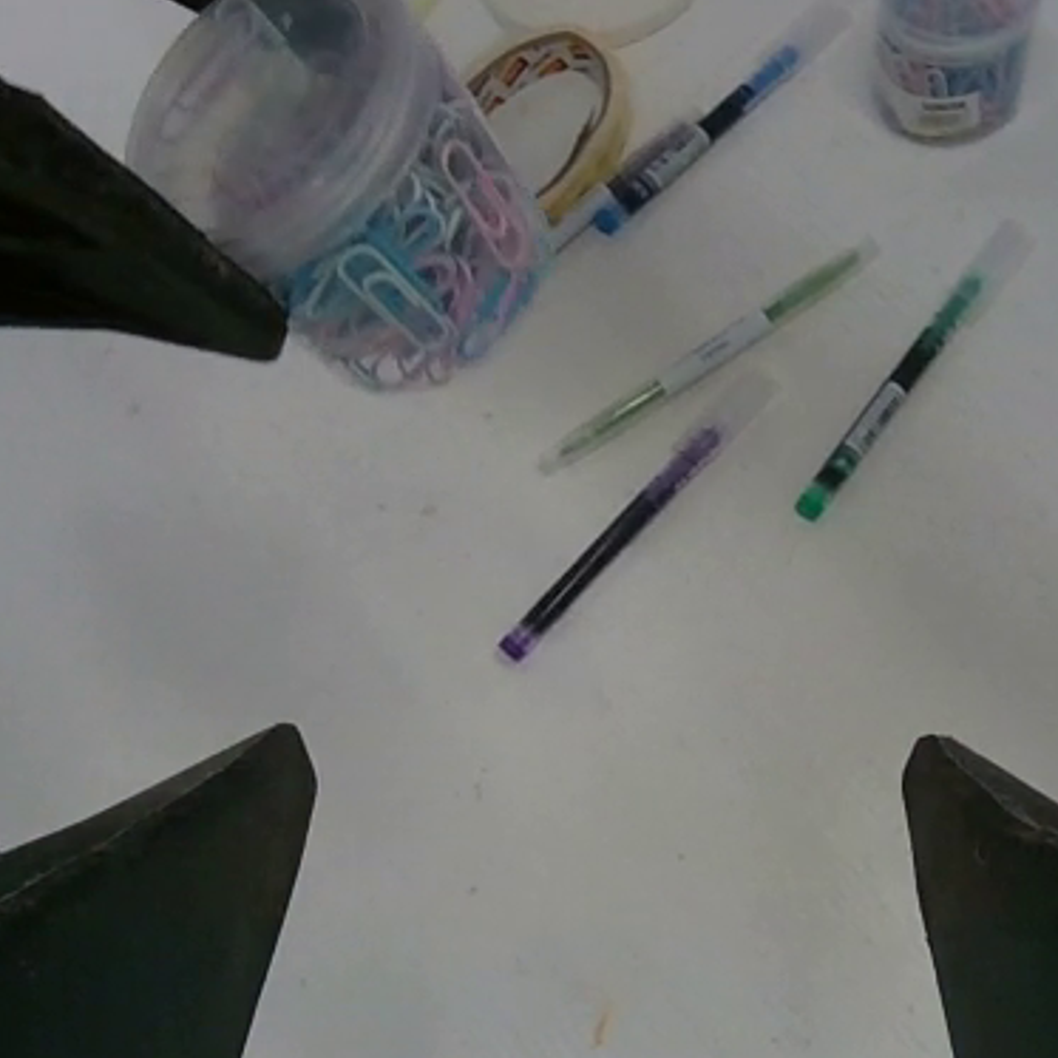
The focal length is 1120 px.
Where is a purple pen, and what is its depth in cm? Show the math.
Pixel: (755, 390)
Edge pixels: (502, 653), (767, 376)
Apparent size = √((767 - 502)² + (653 - 376)²) = 383 px
True size ≈ 14.3 cm
Distance = focal length · true size / apparent size = 1120 · 14.3 / 383 = 41.8 cm
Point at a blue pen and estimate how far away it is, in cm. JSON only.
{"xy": [662, 163], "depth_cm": 45.2}
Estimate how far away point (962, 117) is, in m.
0.43
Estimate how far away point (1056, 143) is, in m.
0.43
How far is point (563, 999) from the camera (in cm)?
36.4
